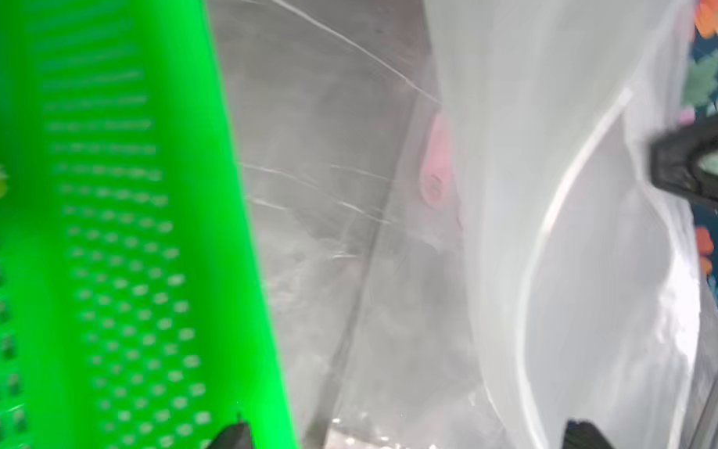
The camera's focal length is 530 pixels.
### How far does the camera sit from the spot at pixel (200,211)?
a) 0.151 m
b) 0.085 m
a)

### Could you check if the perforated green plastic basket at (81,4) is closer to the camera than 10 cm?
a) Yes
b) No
b)

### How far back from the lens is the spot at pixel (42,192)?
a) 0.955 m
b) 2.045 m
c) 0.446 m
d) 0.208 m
d)

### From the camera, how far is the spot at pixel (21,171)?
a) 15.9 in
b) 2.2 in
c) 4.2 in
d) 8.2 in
d)

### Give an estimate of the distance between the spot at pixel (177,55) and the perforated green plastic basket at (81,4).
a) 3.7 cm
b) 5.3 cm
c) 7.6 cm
b)

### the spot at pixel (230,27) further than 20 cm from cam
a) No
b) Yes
b)

